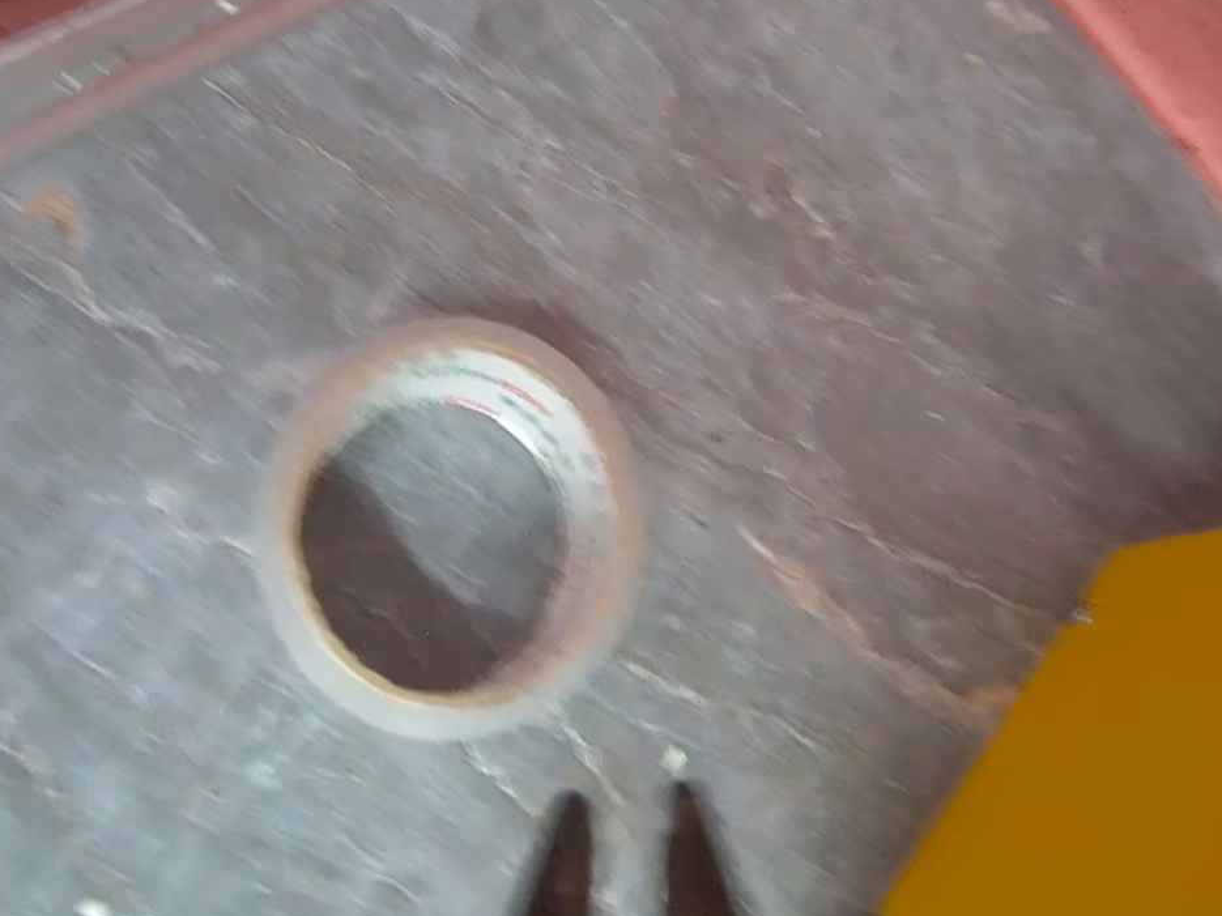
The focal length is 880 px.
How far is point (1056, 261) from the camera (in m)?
0.374
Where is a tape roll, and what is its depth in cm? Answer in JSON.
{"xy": [476, 366], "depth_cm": 22.9}
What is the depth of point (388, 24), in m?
0.298
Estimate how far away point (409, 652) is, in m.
0.235
